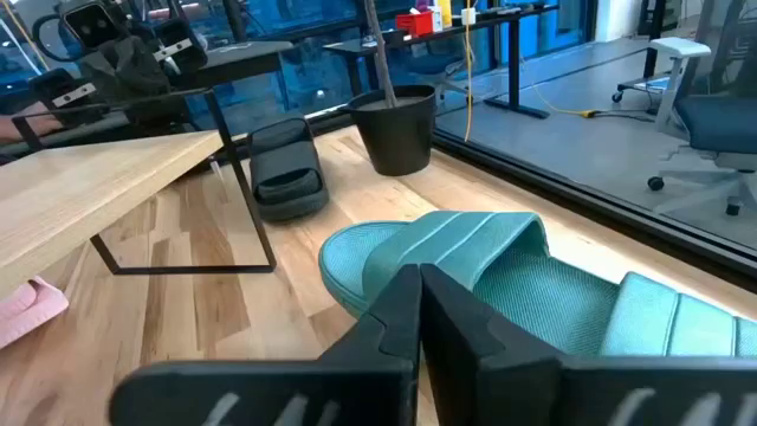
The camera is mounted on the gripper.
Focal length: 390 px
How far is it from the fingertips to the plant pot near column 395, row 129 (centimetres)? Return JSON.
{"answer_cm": 40.0}
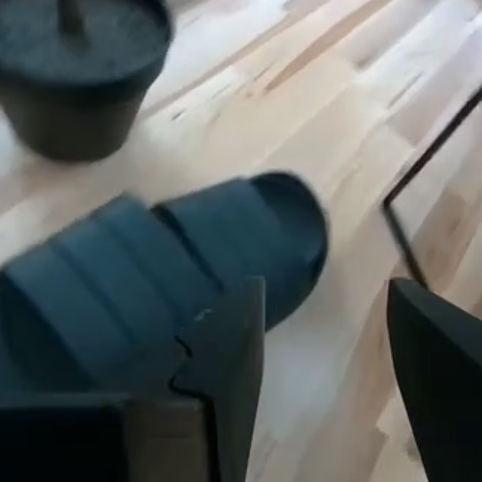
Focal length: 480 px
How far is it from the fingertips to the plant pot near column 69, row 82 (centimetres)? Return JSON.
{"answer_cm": 21.5}
